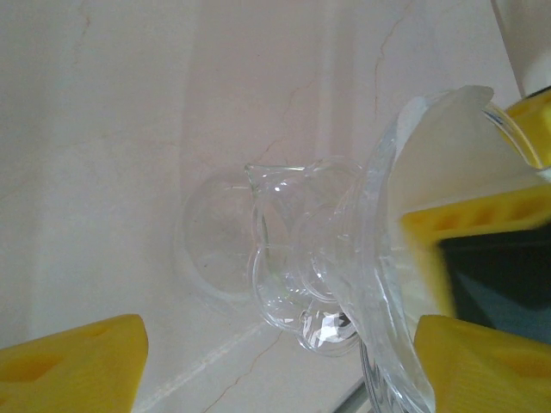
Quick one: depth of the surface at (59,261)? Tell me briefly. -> The surface at (59,261) sits about 20.8 cm away.
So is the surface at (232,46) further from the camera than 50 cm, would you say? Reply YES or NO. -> NO
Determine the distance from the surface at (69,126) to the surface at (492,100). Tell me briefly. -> They're about 52.0 cm apart.
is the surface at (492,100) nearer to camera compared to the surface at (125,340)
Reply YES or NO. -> NO
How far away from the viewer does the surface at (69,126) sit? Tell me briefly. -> The camera is 21.8 cm from the surface at (69,126).
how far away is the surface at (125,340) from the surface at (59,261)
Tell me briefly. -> Just about 15.8 cm.
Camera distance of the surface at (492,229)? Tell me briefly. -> 9.4 cm from the camera.
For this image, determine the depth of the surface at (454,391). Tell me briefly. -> About 7.5 cm from the camera.
